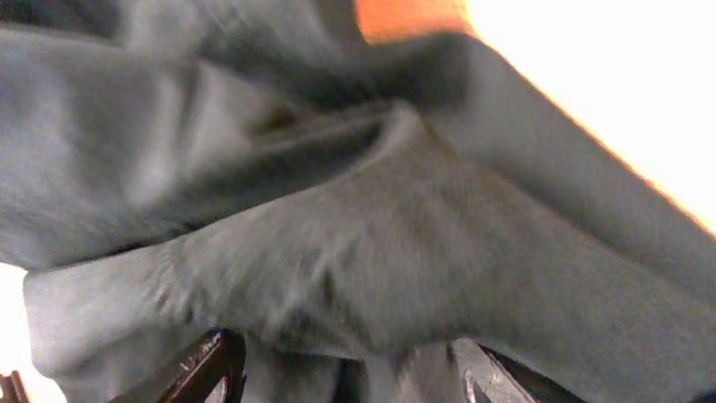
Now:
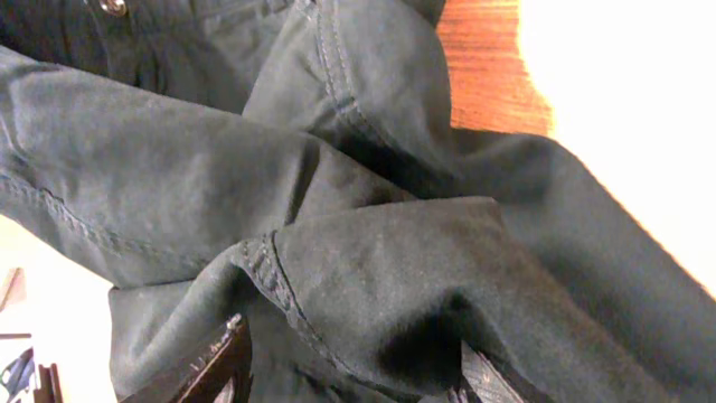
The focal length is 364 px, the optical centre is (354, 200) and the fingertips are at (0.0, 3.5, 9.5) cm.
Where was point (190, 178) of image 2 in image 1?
[54, 125]
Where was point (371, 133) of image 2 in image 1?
[259, 39]
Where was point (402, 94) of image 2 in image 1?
out of view
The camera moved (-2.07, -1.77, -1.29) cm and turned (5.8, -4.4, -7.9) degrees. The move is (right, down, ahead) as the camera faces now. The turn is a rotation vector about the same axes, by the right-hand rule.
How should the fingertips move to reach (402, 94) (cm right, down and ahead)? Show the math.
Same point in image 1: out of view, so can't triangulate
Depth by eye ~ 13.9 cm
Right of the camera = (x - centre x) * depth / focal length = (402 - 354) * 13.9 / 364 = 1.8 cm
Down from the camera = (y - centre y) * depth / focal length = (94 - 200) * 13.9 / 364 = -4.0 cm
From the fingertips = (right, down, depth) - fingertips = (1.8, -4.0, 13.9) - (0.0, 3.5, 9.5) = (1.8, -7.5, 4.4) cm
Between the fingers? no
